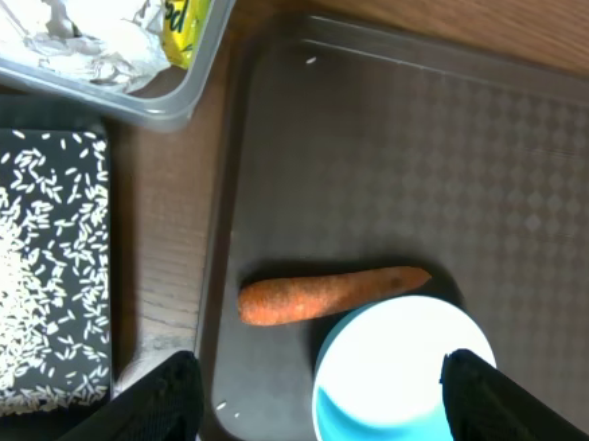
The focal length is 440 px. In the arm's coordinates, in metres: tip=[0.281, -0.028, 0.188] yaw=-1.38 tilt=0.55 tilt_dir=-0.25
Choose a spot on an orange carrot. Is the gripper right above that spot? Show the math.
Orange carrot: at (281, 300)
Where the gripper would land: (241, 279)
Gap right in the picture ≈ 0.021 m
Gap up in the picture ≈ -0.010 m
Picture right, in the arm's axes = (cos(yaw), sin(yaw)) = (cos(-1.38), sin(-1.38)) = (0.190, -0.982)
Picture up, in the arm's axes = (-sin(yaw), cos(yaw)) = (0.982, 0.190)
Move = gap right × picture right + gap up × picture up = 0.021 × (0.190, -0.982) + (-0.010) × (0.982, 0.190) = (-0.006, -0.023) m
Goal = tip + move = (0.281, -0.028) + (-0.006, -0.023) = (0.275, -0.051) m
Distance to move = √((-0.006)² + (-0.023)²) = 0.024 m
Lined up (within 0.02 m)? 0.024 ≥ 0.02, so no
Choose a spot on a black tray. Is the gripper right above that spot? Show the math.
Black tray: at (452, 159)
Where the gripper would land: (241, 279)
Gap right in the picture ≈ 0.151 m
Gap up in the picture ≈ 0.087 m
Picture right, in the arm's axes = (cos(yaw), sin(yaw)) = (cos(-1.38), sin(-1.38)) = (0.190, -0.982)
Picture up, in the arm's axes = (-sin(yaw), cos(yaw)) = (0.982, 0.190)
Move = gap right × picture right + gap up × picture up = 0.151 × (0.190, -0.982) + 0.087 × (0.982, 0.190) = (0.114, -0.132) m
Goal = tip + move = (0.281, -0.028) + (0.114, -0.132) = (0.395, -0.160) m
Distance to move = √(0.114² + (-0.132)²) = 0.174 m
Lined up (within 0.02 m)? 0.174 ≥ 0.02, so no
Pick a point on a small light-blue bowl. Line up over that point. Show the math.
Small light-blue bowl: at (379, 420)
Where the gripper would land: (241, 279)
Gap right in the picture ≈ 0.097 m
Gap up in the picture ≈ -0.100 m
Picture right, in the arm's axes = (cos(yaw), sin(yaw)) = (cos(-1.38), sin(-1.38)) = (0.190, -0.982)
Picture up, in the arm's axes = (-sin(yaw), cos(yaw)) = (0.982, 0.190)
Move = gap right × picture right + gap up × picture up = 0.097 × (0.190, -0.982) + (-0.100) × (0.982, 0.190) = (-0.080, -0.114) m
Goal = tip + move = (0.281, -0.028) + (-0.080, -0.114) = (0.201, -0.142) m
Distance to move = √((-0.080)² + (-0.114)²) = 0.139 m
Lined up before the move (within 0.02 m)? 0.139 ≥ 0.02, so no
